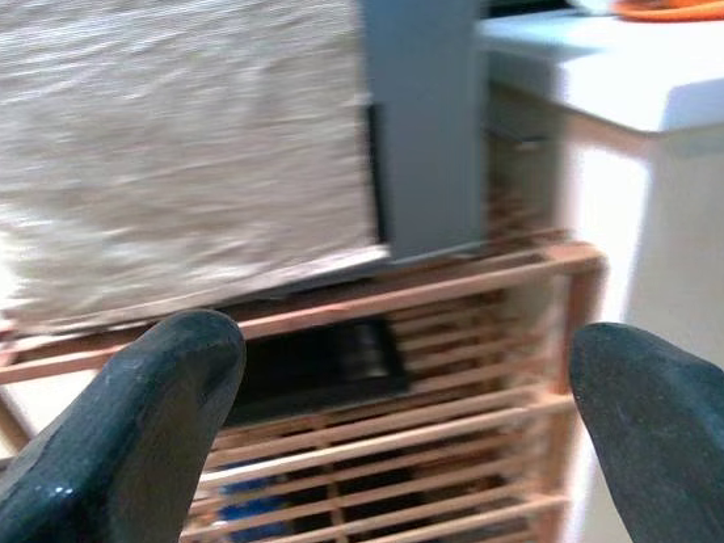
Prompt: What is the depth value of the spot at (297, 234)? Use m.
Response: Somewhere near 0.432 m.

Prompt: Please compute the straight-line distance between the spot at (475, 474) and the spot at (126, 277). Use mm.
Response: Close to 572 mm.

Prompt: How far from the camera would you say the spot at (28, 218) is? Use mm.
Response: That's 379 mm.

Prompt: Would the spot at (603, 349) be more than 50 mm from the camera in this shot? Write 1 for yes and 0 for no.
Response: 1

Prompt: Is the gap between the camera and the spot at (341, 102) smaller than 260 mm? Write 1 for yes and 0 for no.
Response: 0

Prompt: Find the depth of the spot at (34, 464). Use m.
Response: 0.058 m from the camera.

